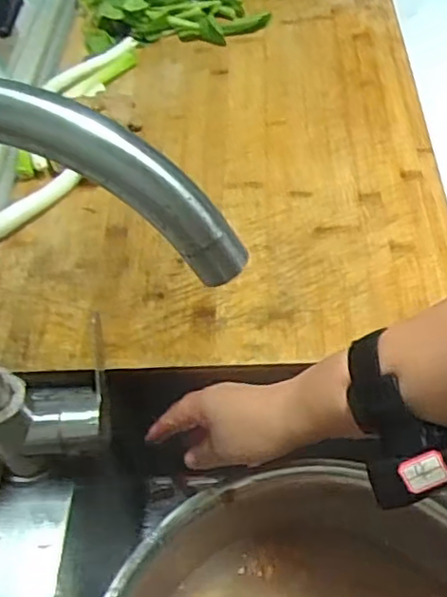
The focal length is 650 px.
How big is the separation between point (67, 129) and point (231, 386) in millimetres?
290

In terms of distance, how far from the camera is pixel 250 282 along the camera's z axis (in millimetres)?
566

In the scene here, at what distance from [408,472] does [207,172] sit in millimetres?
373

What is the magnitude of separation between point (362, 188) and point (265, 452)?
0.301m

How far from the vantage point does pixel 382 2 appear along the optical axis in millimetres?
864

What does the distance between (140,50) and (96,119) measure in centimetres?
65.5

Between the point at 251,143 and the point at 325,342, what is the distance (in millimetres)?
271

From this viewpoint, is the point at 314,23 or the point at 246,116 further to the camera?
the point at 314,23

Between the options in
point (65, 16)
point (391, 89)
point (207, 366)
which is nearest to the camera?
point (207, 366)

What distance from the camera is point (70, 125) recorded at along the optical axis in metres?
0.232

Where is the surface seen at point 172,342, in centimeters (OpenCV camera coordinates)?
(-4.2, 3.6, 53.4)

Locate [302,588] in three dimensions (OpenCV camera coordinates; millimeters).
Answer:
(66, 244, 550)

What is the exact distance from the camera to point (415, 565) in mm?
555

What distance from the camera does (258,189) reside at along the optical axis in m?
0.644

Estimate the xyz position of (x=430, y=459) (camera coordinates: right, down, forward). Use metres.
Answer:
(0.126, 0.098, 0.395)

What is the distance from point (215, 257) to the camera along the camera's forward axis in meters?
0.255

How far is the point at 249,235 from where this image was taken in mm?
606

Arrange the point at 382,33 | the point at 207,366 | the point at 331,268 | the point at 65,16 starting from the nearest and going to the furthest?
the point at 207,366
the point at 331,268
the point at 382,33
the point at 65,16

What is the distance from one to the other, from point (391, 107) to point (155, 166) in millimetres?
529

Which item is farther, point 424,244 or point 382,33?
point 382,33

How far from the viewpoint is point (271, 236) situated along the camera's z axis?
60.3 centimetres

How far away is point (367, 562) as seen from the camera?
55.8cm
